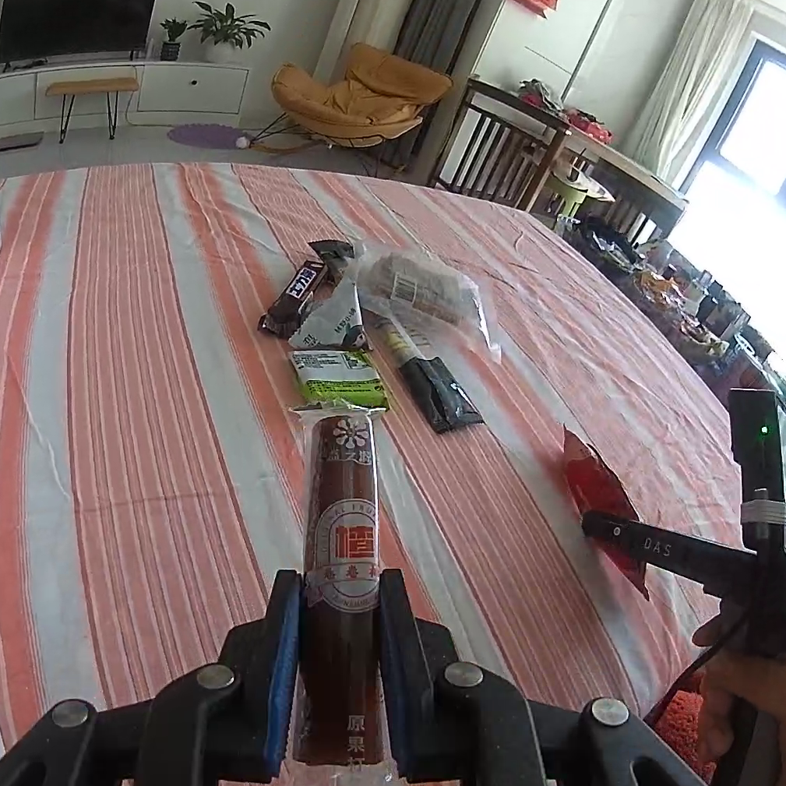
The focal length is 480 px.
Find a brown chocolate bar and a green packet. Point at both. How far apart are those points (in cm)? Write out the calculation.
Brown chocolate bar: at (340, 718), depth ~ 9.3 cm
Green packet: at (328, 374), depth ~ 30.6 cm
Difference in the image plane ~ 11.2 cm
Depth difference = 30.6 - 9.3 = 21.3 cm
Straight-line distance = sqrt(difference in the image plane**2 + depth difference**2) = sqrt(11.2**2 + 21.3**2) = 24.1 cm
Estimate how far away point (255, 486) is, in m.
0.252
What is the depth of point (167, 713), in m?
0.065
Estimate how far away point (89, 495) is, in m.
0.219
